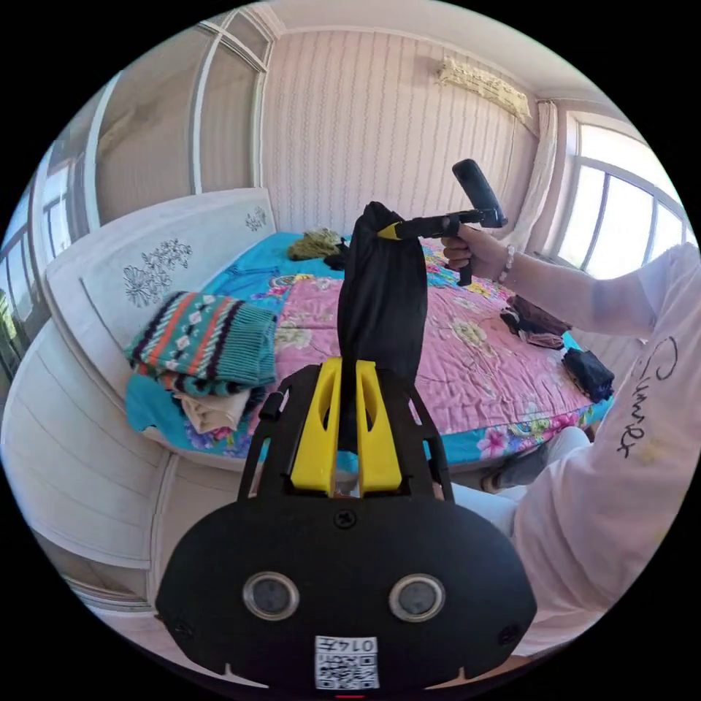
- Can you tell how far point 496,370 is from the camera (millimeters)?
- 722 millimeters
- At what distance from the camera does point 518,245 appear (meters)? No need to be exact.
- 1.81 meters
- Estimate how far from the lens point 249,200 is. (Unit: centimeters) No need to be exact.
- 130 centimeters
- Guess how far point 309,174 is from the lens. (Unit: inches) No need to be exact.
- 62 inches
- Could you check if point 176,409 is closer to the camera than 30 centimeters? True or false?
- false
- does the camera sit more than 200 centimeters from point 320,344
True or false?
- false
